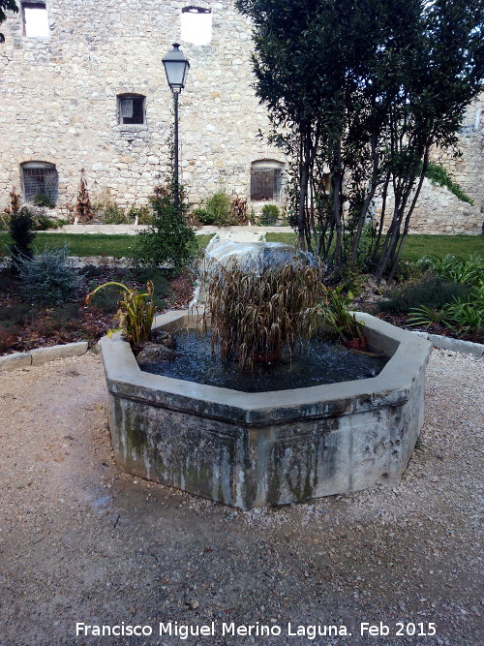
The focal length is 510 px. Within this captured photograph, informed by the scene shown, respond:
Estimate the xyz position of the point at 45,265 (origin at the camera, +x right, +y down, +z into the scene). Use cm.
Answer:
(-239, -70, 625)

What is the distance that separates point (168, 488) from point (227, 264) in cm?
210

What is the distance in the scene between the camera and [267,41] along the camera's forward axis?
5680 mm

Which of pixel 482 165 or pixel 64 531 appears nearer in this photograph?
pixel 64 531

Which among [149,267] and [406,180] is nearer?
[406,180]

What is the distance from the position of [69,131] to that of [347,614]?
52.3 ft

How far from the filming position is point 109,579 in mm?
2195

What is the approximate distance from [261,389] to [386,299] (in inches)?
160

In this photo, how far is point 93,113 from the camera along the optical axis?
15.2m

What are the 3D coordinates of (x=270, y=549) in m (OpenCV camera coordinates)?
(0.13, 1.06, 2.39)

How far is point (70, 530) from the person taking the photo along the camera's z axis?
252 cm

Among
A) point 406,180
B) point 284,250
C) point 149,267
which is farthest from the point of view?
point 149,267

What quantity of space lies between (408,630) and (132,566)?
3.86 feet

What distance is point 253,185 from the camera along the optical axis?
16.2 metres

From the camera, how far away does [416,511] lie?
2670 millimetres

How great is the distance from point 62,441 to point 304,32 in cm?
470

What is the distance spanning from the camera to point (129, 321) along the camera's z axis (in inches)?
147

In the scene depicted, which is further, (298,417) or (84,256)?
(84,256)

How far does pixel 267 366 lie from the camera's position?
11.2ft

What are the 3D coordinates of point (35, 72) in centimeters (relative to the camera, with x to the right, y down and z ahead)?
(-604, -732, 1497)

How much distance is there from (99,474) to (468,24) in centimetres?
554

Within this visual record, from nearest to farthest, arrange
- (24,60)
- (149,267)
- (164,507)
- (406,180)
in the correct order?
1. (164,507)
2. (406,180)
3. (149,267)
4. (24,60)

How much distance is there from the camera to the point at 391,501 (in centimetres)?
274
